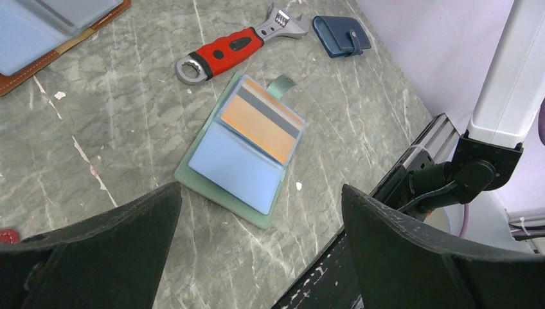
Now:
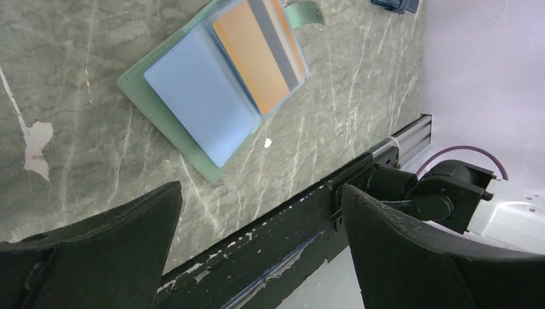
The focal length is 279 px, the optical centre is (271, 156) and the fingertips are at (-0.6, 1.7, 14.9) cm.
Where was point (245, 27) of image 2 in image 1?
[244, 111]
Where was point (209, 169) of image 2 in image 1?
[259, 219]
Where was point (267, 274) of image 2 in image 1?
[355, 305]
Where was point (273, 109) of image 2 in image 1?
[289, 157]
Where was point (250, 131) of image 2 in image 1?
[279, 180]
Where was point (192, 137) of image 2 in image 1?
[237, 197]
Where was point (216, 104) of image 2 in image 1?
[245, 168]
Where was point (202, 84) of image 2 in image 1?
[229, 158]
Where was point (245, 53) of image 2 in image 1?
[252, 128]
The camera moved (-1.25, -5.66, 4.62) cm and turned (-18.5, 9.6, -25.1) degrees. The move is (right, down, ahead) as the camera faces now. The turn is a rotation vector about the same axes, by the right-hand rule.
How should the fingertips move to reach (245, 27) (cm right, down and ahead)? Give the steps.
Match in image 1: (244, 111)
Lens distortion: small
With the camera's turn undone = (244, 111) rotated by (18.5, -9.6, 25.1) degrees = (237, -10)
Parallax in y = -10 - 27 = -37 px
Pixels from centre = -10 - 156 = -166 px
Depth = (focal length × move down - pixels from centre × move ahead) / parallax = (279 × (-5.66) - (-166) × 4.62) / (-37) = (-1579.14 - (-766.92)) / (-37) = -812.22 / (-37) = 22.0 cm
Right of the camera = (x - centre x) × depth / focal length = (245 - 271) × 22.0 / 279 = -2.1 cm
Down from the camera = (y - centre y) × depth / focal length = (27 - 156) × 22.0 / 279 = -10.2 cm
Offset = (right, down, depth) - fingertips = (-2.1, -10.2, 22.0) - (-0.6, 1.7, 14.9) = (-1.5, -11.9, 7.1) cm
Between the fingers? no
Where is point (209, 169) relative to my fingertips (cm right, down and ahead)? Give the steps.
Match in image 1: (259, 219)
Lens distortion: small
With the camera's turn undone = (259, 219) rotated by (18.5, -9.6, 25.1) degrees = (207, 109)
Parallax in y = 109 - 169 = -60 px
Pixels from centre = 109 - 156 = -47 px
Depth = (focal length × move down - pixels from centre × move ahead) / parallax = (279 × (-5.66) - (-47) × 4.62) / (-60) = (-1579.14 - (-217.14)) / (-60) = -1362 / (-60) = 22.7 cm
Right of the camera = (x - centre x) × depth / focal length = (209 - 271) × 22.7 / 279 = -5.0 cm
Down from the camera = (y - centre y) × depth / focal length = (169 - 156) × 22.7 / 279 = 1.1 cm
Offset = (right, down, depth) - fingertips = (-5.0, 1.1, 22.7) - (-0.6, 1.7, 14.9) = (-4.4, -0.6, 7.8) cm
Between the fingers? no
